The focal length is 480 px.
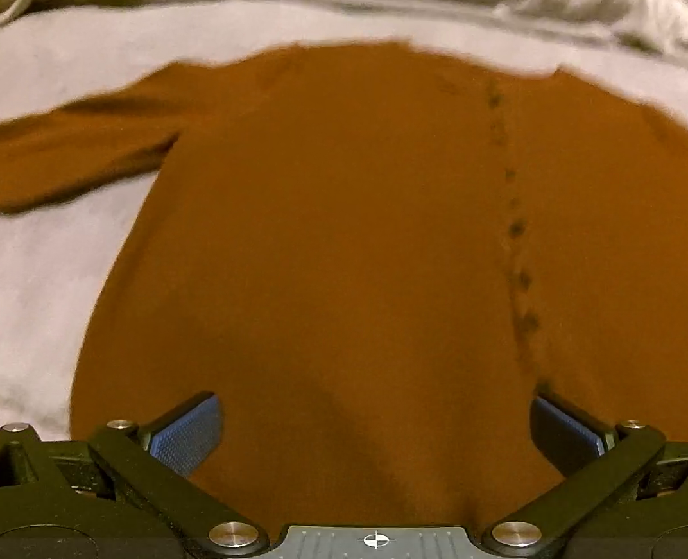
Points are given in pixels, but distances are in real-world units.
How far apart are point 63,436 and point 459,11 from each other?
0.610 metres

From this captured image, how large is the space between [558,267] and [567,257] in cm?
1.3

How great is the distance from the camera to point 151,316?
0.790 feet

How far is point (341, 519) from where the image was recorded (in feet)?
0.609

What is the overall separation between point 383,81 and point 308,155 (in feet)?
0.426

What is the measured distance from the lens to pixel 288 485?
193 millimetres

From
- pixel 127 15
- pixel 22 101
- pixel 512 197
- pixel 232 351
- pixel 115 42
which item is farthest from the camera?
pixel 127 15

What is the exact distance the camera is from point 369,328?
0.787 ft

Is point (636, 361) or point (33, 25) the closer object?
point (636, 361)

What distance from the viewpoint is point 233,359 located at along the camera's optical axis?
225 mm

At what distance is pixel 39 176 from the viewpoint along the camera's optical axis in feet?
1.031

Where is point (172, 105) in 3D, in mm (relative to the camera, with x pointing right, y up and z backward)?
(-143, 142, -362)

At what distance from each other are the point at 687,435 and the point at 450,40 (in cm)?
46.8

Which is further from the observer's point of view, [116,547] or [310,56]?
[310,56]

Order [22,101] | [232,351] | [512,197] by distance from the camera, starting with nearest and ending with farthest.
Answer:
[232,351], [512,197], [22,101]

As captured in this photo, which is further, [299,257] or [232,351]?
[299,257]

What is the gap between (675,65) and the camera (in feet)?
1.757

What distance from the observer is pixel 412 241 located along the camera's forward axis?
0.922 feet

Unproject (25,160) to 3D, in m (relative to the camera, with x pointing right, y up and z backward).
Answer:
(-0.265, 0.097, -0.326)

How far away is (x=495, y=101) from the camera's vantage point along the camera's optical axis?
0.398 m

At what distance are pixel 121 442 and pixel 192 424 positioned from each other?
0.028 m

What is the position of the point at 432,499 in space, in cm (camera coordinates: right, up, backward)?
(3.7, -9.4, -18.9)

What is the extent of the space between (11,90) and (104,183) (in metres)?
0.262
